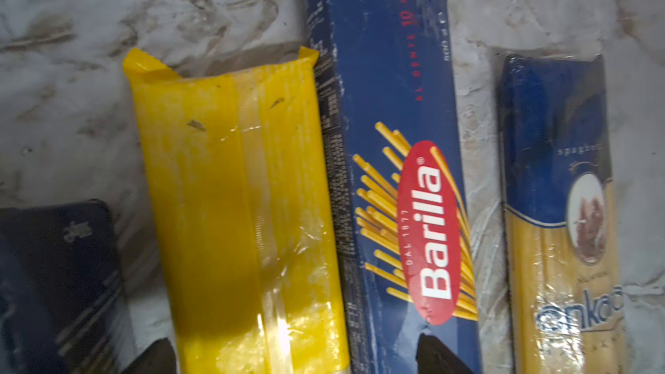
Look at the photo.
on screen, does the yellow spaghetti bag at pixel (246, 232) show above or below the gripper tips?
above

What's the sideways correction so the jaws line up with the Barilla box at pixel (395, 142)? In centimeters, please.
right by 4.5 cm

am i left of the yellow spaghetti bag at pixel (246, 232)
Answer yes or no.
no

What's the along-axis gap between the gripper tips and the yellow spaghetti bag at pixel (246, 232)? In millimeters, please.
43 mm

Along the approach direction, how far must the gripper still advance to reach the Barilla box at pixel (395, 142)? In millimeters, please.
67 mm

